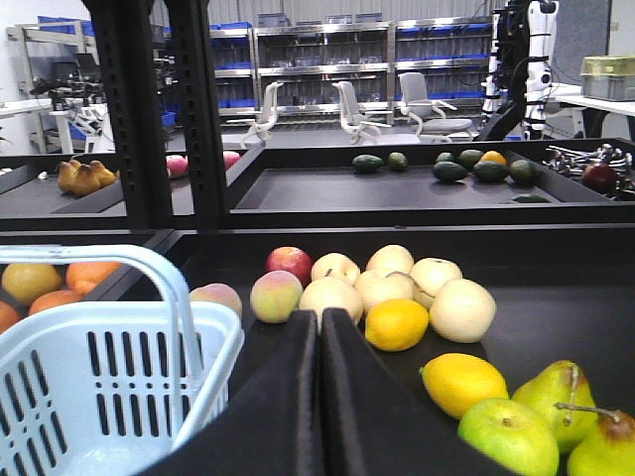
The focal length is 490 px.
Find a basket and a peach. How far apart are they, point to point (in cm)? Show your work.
Basket: pixel (109, 384), depth ≈ 46.3 cm
Peach: pixel (276, 292), depth ≈ 68.7 cm
Gap in the image plane ≈ 14.7 cm
Depth gap = 68.7 - 46.3 = 22.4 cm
Straight-line distance = √(gap in the image plane² + depth gap²) = √(14.7² + 22.4²) = 26.8 cm
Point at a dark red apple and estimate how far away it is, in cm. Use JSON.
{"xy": [600, 176], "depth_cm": 119.0}
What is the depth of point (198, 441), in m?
0.065
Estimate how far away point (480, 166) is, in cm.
138.3
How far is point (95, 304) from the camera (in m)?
0.452
